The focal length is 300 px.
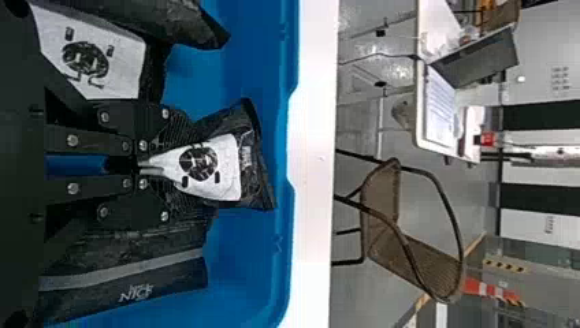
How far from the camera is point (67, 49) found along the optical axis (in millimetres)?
164

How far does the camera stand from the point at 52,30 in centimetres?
15.8

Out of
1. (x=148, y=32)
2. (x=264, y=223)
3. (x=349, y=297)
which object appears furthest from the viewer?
(x=349, y=297)

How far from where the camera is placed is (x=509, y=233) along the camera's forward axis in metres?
7.016

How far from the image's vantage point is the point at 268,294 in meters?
0.253

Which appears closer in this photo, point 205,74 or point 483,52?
point 205,74

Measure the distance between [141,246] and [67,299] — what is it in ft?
0.165

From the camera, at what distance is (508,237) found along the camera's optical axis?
7035 millimetres

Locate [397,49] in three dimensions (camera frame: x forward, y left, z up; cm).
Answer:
(257.9, -90.1, 98.7)

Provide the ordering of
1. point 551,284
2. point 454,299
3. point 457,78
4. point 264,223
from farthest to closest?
point 551,284 → point 454,299 → point 457,78 → point 264,223

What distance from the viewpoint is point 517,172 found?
274.50 inches

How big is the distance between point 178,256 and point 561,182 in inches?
342.43

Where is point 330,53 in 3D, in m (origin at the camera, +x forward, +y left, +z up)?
(0.436, -0.053, 0.160)

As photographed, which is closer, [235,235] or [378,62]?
[235,235]

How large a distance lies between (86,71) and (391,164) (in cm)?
138.3

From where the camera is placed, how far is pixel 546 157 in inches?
261.98

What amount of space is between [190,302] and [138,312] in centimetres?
3.9

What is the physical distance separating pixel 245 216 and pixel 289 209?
4.4cm

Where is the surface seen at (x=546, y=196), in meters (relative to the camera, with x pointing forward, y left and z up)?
(6.684, -5.732, -0.758)

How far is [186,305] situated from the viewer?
0.239m

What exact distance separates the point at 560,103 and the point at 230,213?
28.530 ft

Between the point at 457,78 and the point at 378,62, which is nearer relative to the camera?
the point at 457,78

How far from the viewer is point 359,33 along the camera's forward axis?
45.76 inches
